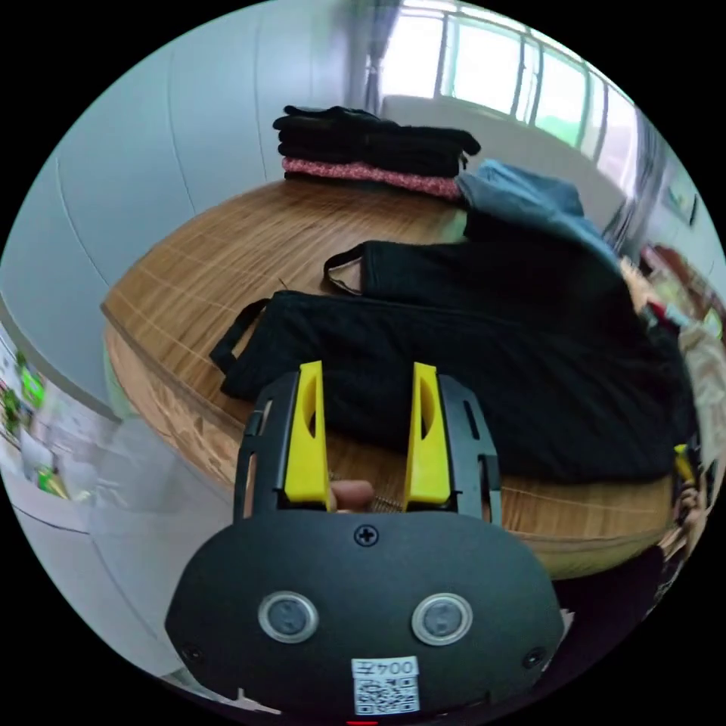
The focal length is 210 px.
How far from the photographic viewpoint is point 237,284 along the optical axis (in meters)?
0.30

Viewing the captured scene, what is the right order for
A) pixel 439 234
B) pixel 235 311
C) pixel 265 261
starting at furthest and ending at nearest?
pixel 439 234, pixel 265 261, pixel 235 311

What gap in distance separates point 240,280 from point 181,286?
0.14m

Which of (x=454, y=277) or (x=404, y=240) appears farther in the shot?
(x=404, y=240)

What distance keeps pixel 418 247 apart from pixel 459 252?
0.235 ft

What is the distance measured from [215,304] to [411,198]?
0.69 meters

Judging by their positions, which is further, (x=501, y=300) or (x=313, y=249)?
(x=313, y=249)

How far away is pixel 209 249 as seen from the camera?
36.5 centimetres

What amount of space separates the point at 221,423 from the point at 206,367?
0.257 feet

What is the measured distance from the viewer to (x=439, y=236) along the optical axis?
43.3 centimetres

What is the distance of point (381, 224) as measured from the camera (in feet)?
1.45

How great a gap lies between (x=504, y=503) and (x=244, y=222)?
0.75m

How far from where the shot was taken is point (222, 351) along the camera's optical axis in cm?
23.2

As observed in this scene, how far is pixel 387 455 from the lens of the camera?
18.9 centimetres

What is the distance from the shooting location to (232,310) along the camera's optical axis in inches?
10.78

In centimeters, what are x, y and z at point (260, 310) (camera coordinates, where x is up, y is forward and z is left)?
(8.1, 26.6, 14.3)

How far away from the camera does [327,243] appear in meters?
0.38

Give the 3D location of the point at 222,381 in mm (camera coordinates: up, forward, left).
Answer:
(-14, 216, 166)

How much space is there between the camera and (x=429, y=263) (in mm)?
315

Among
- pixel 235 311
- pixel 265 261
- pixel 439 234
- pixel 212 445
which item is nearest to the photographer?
pixel 212 445

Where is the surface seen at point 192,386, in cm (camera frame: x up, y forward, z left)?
(-2.1, 21.0, 21.2)

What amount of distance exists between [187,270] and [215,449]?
0.39 m
